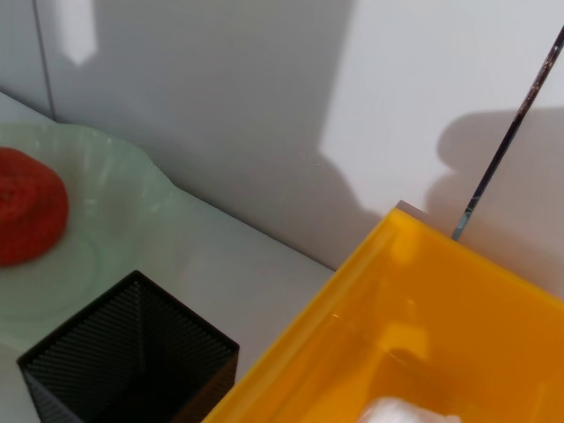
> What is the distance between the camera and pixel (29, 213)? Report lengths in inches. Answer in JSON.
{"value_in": 14.9}
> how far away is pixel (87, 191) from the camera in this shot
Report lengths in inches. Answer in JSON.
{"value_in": 17.5}
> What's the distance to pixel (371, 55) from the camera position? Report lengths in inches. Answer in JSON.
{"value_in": 13.0}
